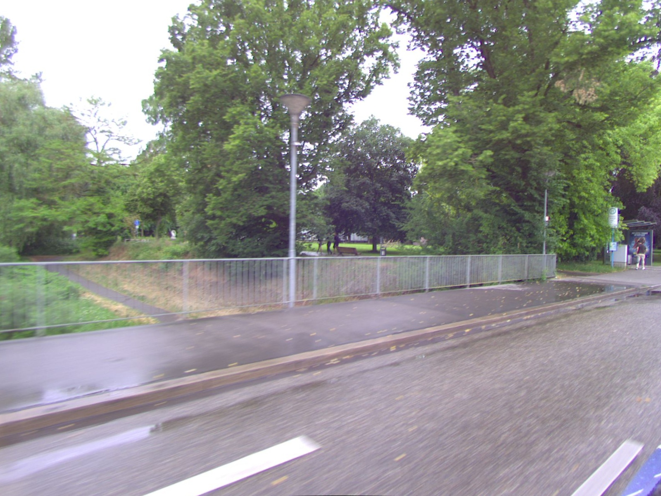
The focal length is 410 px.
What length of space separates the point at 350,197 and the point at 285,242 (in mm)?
8935

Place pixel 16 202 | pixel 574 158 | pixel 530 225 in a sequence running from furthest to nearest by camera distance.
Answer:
pixel 16 202, pixel 574 158, pixel 530 225

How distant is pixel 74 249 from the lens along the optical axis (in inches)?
1617

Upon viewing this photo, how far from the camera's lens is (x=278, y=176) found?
23.9m

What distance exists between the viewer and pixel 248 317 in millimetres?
24386

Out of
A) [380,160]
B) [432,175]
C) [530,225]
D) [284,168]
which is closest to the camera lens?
[432,175]

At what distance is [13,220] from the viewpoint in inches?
1577

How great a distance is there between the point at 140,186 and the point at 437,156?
33.1m

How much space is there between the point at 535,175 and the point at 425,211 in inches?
194

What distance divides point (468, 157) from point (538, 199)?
5135 millimetres

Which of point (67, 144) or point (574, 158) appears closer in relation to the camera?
point (574, 158)

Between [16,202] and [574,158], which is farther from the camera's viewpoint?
[16,202]

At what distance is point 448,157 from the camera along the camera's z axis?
12.7m

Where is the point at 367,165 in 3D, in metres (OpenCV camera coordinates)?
(3.42, -7.20, 37.08)

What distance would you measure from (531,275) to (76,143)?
4277 cm

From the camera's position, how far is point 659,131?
792 inches

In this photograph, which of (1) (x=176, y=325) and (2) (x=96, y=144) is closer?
(1) (x=176, y=325)

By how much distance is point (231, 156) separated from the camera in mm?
21797

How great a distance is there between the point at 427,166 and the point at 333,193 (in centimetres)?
2121

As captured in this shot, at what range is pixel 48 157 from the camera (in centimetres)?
4295

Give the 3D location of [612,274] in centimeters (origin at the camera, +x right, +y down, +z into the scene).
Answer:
(1345, 123, 1916)

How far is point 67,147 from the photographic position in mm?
42910

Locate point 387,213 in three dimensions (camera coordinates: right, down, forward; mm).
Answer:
(4986, -2895, 35370)
